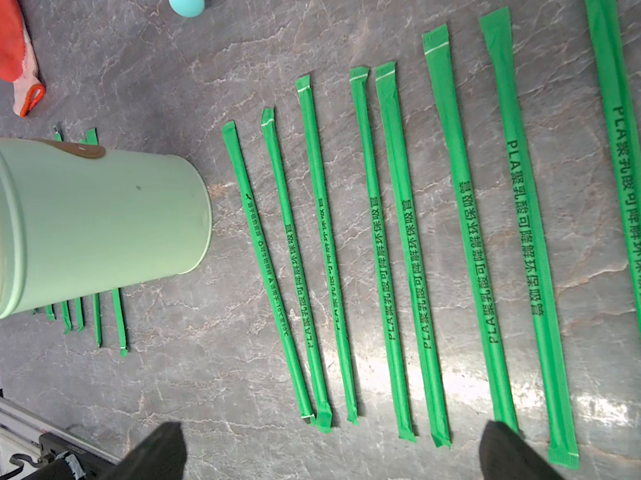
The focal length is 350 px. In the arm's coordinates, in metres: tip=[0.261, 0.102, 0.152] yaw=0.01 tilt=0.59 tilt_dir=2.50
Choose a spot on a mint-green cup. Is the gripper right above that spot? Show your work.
Mint-green cup: at (35, 225)
Where the gripper would land: (436, 308)
Gap right in the picture ≈ -0.199 m
Gap up in the picture ≈ 0.048 m
Picture right, in the arm's axes = (cos(yaw), sin(yaw)) = (cos(0.01), sin(0.01)) = (1.000, 0.010)
Picture up, in the arm's axes = (-sin(yaw), cos(yaw)) = (-0.010, 1.000)
Move = gap right * picture right + gap up * picture up = -0.199 * (1.000, 0.010) + 0.048 * (-0.010, 1.000) = (-0.199, 0.046) m
Goal = tip + move = (0.261, 0.102) + (-0.199, 0.046) = (0.062, 0.148) m
Distance to move = sqrt((-0.199)^2 + 0.046^2) = 0.204 m
Lined up (within 0.02 m)? 0.204 >= 0.02, so no
